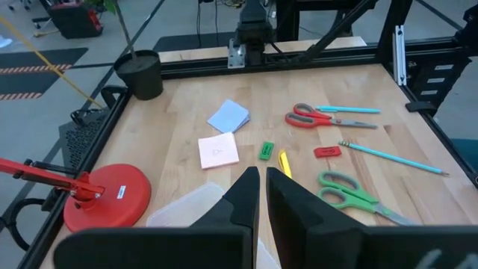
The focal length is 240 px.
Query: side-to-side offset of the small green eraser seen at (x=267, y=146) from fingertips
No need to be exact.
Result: right: 4 cm
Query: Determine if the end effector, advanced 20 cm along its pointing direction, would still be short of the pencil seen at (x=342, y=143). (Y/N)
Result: Y
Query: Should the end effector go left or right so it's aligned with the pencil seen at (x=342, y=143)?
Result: right
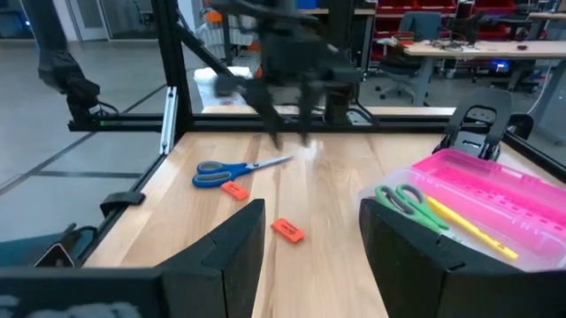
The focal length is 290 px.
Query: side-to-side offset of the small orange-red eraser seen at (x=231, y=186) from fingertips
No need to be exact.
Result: left: 10 cm
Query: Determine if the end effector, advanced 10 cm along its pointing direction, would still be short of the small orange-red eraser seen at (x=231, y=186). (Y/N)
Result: Y
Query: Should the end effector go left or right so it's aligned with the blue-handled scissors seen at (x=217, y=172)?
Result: left
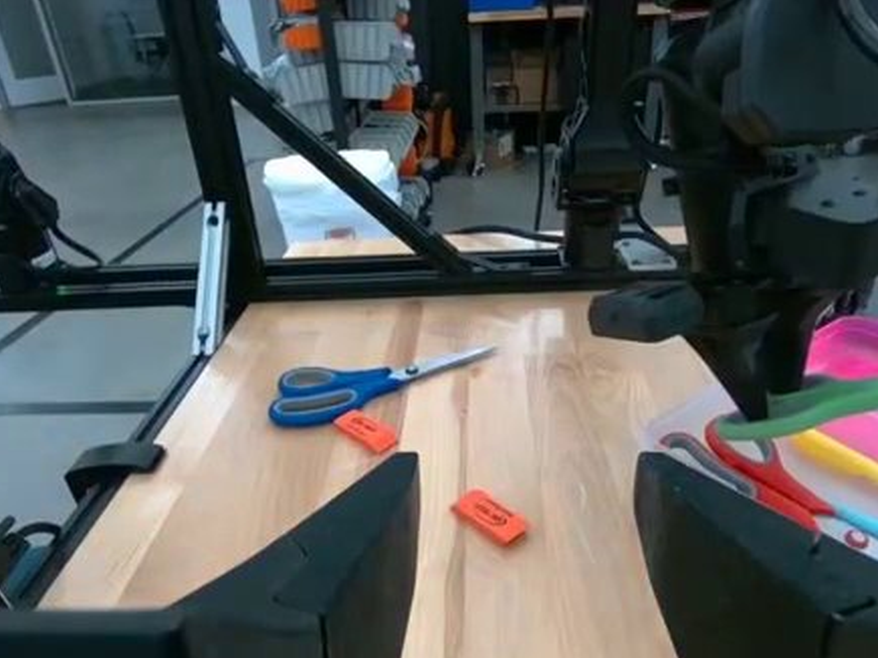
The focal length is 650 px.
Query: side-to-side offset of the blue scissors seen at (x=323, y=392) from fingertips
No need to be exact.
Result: left: 12 cm
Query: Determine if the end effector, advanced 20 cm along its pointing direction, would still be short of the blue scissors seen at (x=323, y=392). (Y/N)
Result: Y
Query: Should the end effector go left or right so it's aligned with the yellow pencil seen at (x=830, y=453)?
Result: right
